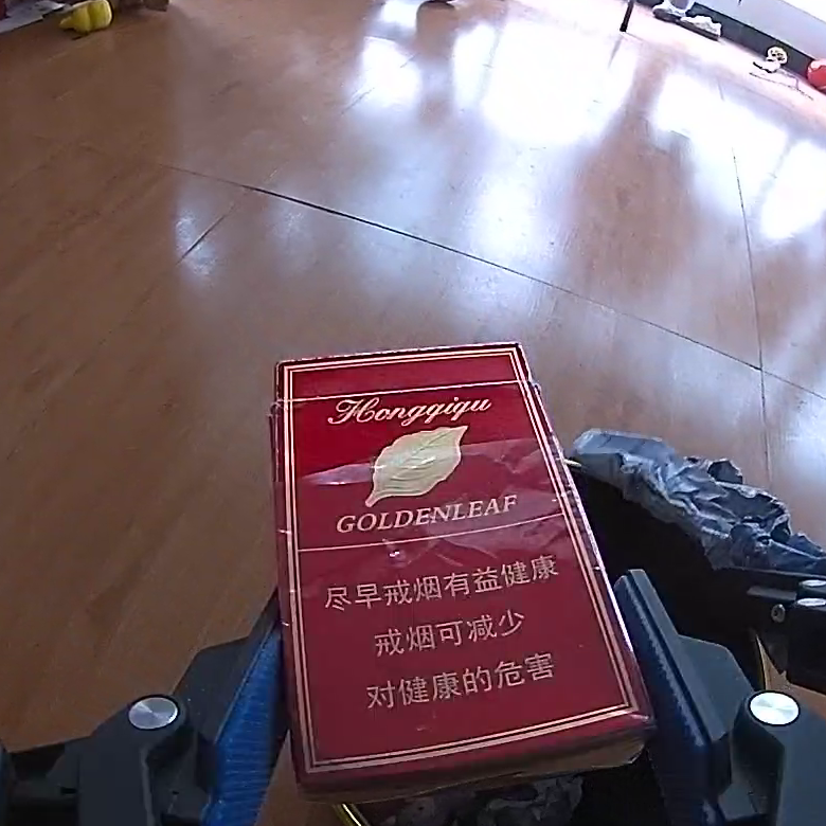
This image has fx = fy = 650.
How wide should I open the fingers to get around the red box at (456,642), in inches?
2.1 inches.
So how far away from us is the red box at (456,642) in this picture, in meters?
0.097 meters.
